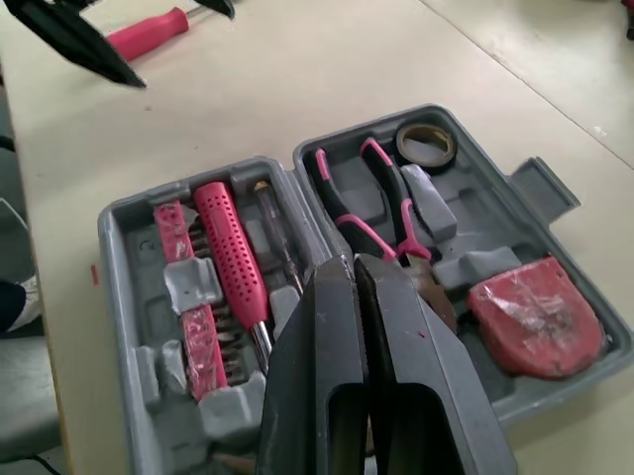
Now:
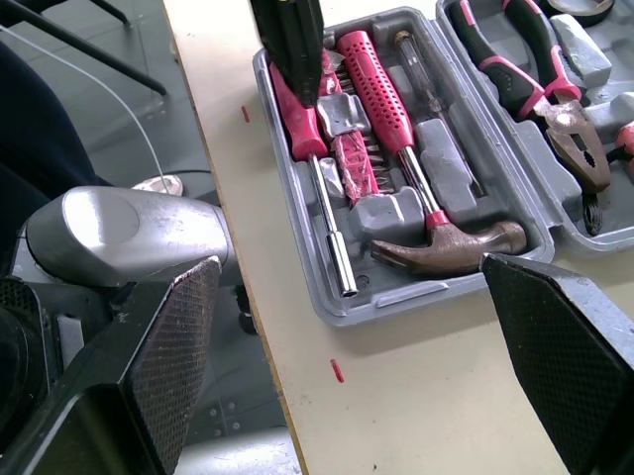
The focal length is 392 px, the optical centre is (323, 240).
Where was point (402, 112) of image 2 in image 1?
[256, 280]
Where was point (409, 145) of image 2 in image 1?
[262, 320]
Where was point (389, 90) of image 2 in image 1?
[243, 253]
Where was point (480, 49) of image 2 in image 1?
[335, 206]
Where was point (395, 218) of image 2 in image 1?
[241, 419]
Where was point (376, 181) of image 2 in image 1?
[225, 368]
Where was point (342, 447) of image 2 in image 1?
out of view
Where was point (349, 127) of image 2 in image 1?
[199, 299]
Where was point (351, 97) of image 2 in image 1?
[203, 261]
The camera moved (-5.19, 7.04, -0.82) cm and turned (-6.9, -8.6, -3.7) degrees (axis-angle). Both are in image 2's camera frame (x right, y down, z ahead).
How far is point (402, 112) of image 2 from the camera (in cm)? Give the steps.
Match in image 1: (256, 280)
Lens distortion: small
Corrected for the turn = (256, 280) rotated by (6.9, 8.6, 3.7) degrees = (315, 230)
Disparity in y = 230 - 112 = 118 px
Pixels from centre = 230 - 240 = -10 px
Depth = (focal length * move down - pixels from centre * move ahead) / disparity = (392 * 7.04 - (-10) * (-0.82)) / 118 = (2759.68 - 8.2) / 118 = 2751.48 / 118 = 23.3 cm
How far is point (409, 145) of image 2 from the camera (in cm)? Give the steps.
Match in image 1: (262, 320)
Lens distortion: small
Corrected for the turn = (262, 320) rotated by (6.9, 8.6, 3.7) degrees = (318, 269)
Disparity in y = 269 - 145 = 124 px
Pixels from centre = 269 - 240 = 29 px
Depth = (focal length * move down - pixels from centre * move ahead) / disparity = (392 * 7.04 - 29 * (-0.82)) / 124 = (2759.68 - (-23.78)) / 124 = 2783.46 / 124 = 22.4 cm
